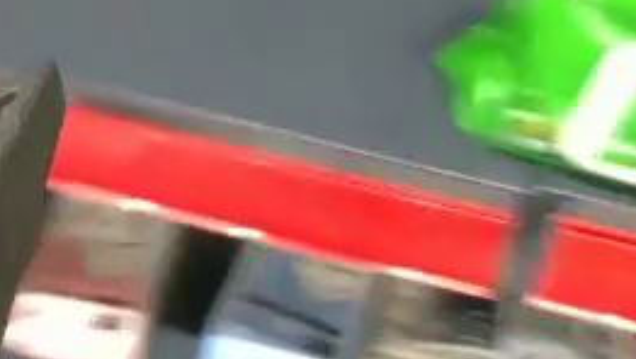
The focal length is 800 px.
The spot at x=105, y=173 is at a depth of 30.6 centimeters.
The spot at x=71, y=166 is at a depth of 31.0 centimeters.
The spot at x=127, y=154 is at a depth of 30.3 centimeters.
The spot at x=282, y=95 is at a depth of 30.3 centimeters.
